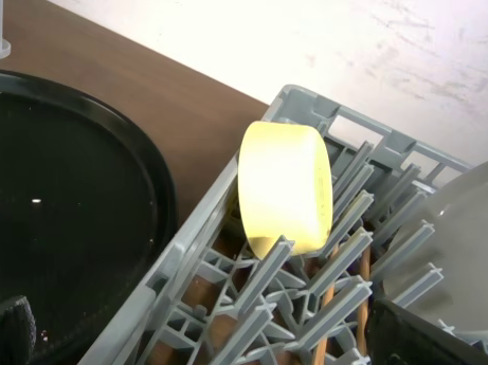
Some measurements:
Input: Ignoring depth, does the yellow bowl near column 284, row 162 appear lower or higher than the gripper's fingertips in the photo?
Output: higher
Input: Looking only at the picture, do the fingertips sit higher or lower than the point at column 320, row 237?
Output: lower
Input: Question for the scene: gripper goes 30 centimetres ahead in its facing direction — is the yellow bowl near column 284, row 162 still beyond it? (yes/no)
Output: no
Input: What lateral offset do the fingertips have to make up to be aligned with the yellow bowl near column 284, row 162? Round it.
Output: right: 0.06 metres
